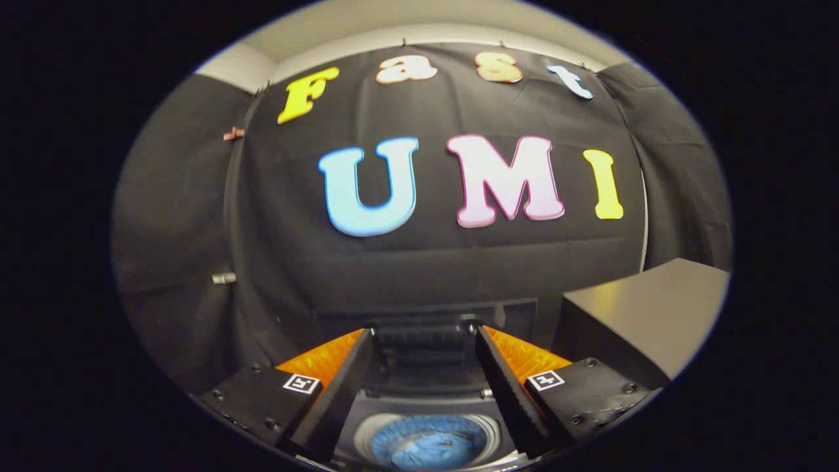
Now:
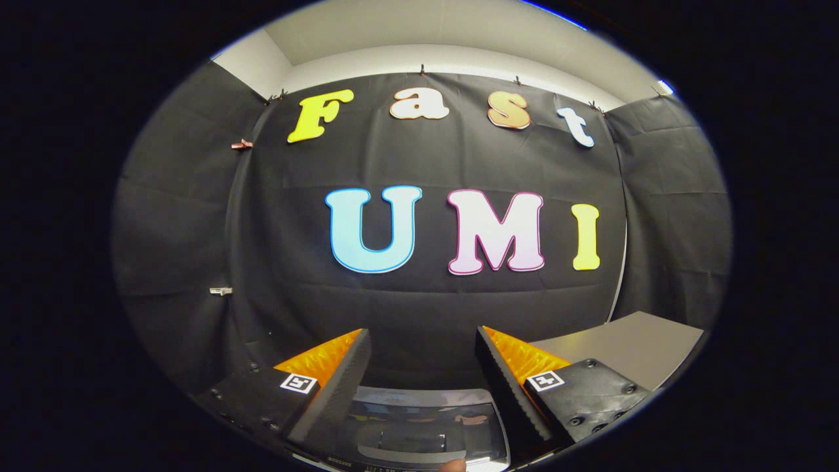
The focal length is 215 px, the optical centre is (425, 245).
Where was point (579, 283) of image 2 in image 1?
[604, 235]
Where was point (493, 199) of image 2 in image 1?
[497, 143]
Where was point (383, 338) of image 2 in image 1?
[392, 309]
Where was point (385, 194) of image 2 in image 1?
[379, 149]
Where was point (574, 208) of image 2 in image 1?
[586, 154]
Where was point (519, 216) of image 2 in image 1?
[528, 159]
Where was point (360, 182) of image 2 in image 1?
[352, 143]
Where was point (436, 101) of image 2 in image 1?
[423, 64]
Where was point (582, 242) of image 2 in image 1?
[601, 188]
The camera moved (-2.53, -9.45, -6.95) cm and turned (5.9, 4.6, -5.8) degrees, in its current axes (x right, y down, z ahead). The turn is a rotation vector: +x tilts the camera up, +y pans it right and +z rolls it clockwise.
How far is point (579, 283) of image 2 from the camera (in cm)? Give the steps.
In image 1: (604, 235)
Lens distortion: too large to triangulate
Depth ≈ 70.2 cm
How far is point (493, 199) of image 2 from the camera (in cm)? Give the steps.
In image 1: (497, 143)
Lens distortion: too large to triangulate
Depth ≈ 70.0 cm
